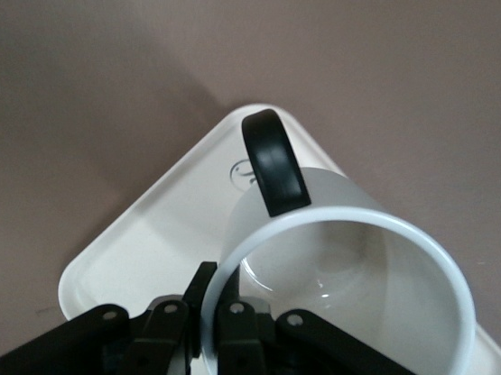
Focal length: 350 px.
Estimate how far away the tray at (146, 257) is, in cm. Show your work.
Real span ≈ 21.9 cm
Opposite edges: (62, 309), (304, 129)
Apparent span = √((304 − 62)² + (309 − 129)²) = 302 px
Distance = focal length × real span / apparent span = 350 × 21.9 / 302 = 25.4 cm
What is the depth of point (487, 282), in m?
0.270
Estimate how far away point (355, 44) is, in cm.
25.1
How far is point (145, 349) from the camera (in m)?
0.090
